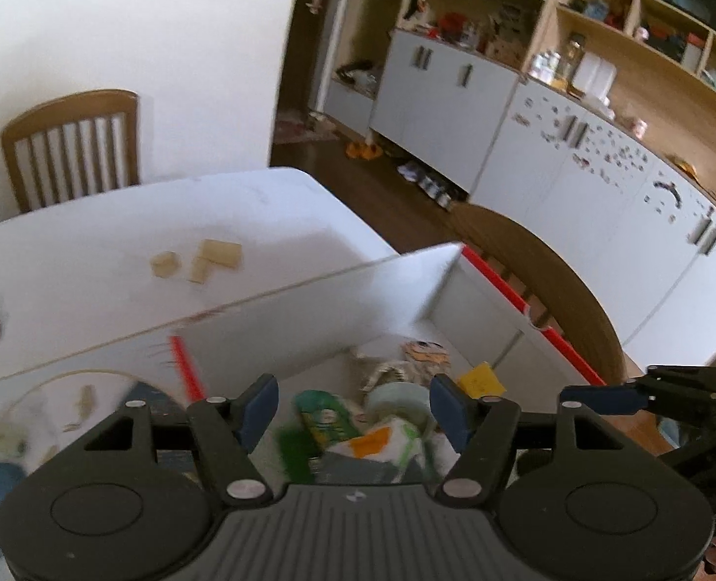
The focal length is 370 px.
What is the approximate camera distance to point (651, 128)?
1323 mm

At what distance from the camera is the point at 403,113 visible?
7.468ft

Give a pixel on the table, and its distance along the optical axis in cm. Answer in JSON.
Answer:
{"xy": [88, 271], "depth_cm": 35.8}

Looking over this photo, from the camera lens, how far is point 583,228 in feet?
5.178

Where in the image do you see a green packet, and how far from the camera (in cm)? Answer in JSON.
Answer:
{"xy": [319, 415], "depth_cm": 26.8}

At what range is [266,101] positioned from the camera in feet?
3.969

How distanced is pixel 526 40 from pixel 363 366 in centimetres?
218.9

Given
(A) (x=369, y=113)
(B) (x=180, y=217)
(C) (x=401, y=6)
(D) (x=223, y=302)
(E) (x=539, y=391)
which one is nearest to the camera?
(E) (x=539, y=391)

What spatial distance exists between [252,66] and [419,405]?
125.9cm

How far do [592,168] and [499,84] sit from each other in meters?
0.682

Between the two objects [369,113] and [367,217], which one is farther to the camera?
[369,113]

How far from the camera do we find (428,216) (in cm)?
220.0

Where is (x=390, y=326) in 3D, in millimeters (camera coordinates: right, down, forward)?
(35, 38, 393)

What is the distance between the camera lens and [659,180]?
1186 millimetres

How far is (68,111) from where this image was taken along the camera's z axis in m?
0.714

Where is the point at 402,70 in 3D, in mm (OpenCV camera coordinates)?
(301, -1465, 2138)

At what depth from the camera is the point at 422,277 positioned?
36.2 centimetres

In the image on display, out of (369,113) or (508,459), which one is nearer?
(508,459)

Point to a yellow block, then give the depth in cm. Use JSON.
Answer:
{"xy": [481, 381], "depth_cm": 28.2}

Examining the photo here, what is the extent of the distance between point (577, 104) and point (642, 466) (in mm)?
1911
